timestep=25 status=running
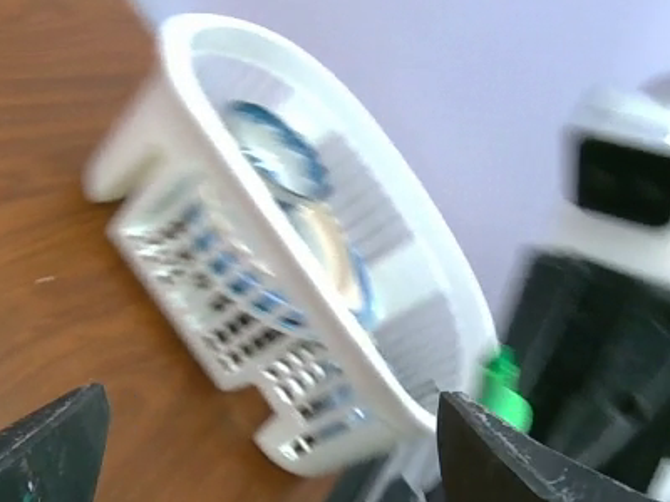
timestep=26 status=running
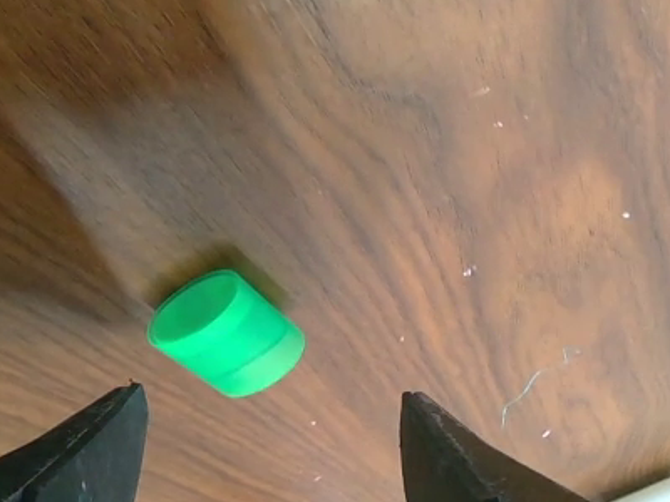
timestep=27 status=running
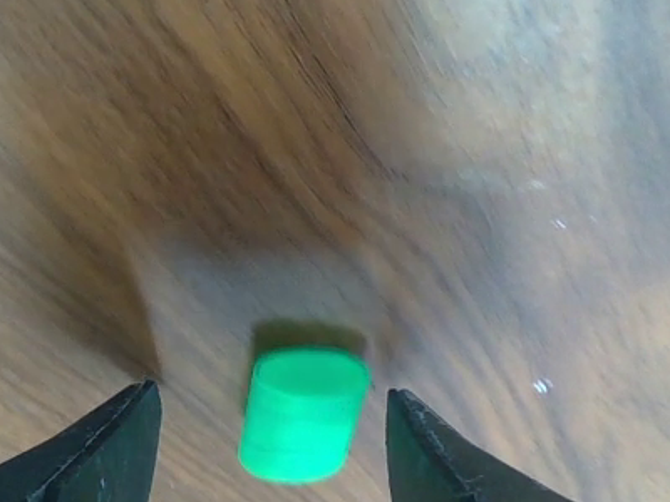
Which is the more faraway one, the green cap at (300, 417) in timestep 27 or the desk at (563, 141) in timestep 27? the green cap
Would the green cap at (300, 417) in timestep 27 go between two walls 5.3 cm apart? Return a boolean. true
